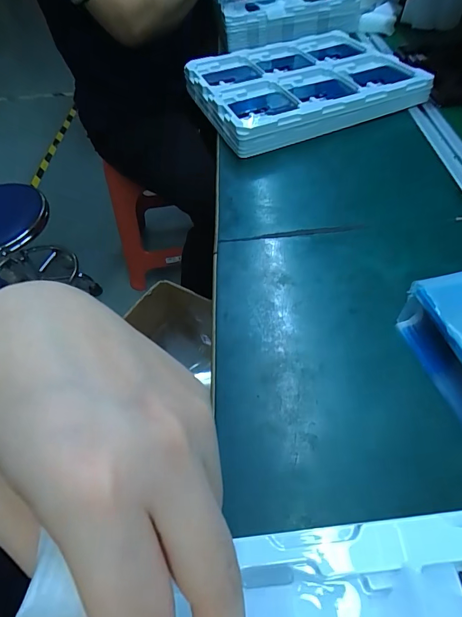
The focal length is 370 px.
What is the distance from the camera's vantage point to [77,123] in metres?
2.19

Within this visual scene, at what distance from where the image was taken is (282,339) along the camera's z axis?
34.5 cm

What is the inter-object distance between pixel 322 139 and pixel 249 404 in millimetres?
428

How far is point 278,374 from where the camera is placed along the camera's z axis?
323mm

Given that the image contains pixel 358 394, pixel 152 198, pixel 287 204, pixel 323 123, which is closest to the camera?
pixel 358 394

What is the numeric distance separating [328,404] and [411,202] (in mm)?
280

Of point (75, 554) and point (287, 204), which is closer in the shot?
point (75, 554)

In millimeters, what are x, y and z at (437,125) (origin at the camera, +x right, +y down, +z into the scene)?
(304, -269, 546)

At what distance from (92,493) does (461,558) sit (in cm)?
14.1

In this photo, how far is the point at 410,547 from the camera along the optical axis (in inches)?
5.72

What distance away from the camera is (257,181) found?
504 millimetres

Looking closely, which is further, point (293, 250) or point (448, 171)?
point (448, 171)

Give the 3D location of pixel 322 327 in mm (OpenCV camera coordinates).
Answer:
(86, 18, 348)

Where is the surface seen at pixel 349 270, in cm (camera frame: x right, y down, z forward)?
(12.3, -3.9, 38.5)

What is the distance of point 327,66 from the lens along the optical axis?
62.6 centimetres

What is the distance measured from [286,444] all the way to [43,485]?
0.22 meters

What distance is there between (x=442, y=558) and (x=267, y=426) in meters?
0.17

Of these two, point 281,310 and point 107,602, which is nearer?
point 107,602

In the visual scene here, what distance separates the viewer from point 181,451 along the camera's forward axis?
0.365 feet

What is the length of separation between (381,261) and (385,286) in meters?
0.03

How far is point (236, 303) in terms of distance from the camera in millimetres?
372

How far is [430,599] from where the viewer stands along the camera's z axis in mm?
131

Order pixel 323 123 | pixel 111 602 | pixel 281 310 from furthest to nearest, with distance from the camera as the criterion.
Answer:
pixel 323 123
pixel 281 310
pixel 111 602
